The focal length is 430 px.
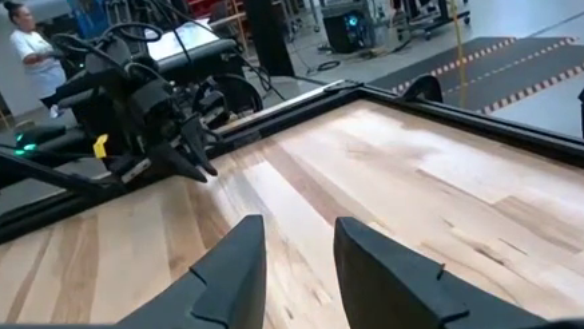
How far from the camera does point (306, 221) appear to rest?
18.54 inches

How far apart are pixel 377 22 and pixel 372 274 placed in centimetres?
522.9

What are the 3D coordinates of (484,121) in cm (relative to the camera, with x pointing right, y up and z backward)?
(23.3, 5.3, -54.2)

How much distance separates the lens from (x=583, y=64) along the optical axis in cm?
309.8

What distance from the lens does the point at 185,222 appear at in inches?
21.48

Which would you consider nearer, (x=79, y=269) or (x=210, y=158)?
(x=79, y=269)

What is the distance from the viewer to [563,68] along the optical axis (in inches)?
122.70

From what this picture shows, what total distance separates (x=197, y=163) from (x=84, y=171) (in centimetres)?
24.6

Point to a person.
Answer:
(32, 44)

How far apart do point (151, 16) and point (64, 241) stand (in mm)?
473

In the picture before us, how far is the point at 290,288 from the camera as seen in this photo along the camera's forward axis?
37.8 centimetres

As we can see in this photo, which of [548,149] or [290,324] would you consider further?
[548,149]

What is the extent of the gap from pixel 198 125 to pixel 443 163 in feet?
1.019

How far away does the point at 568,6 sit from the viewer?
4273 mm

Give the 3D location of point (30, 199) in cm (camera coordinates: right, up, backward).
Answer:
(-49.0, -6.6, -78.4)

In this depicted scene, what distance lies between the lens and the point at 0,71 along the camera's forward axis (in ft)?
14.367

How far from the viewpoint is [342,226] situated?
0.105 metres

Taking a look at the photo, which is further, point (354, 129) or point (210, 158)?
point (210, 158)
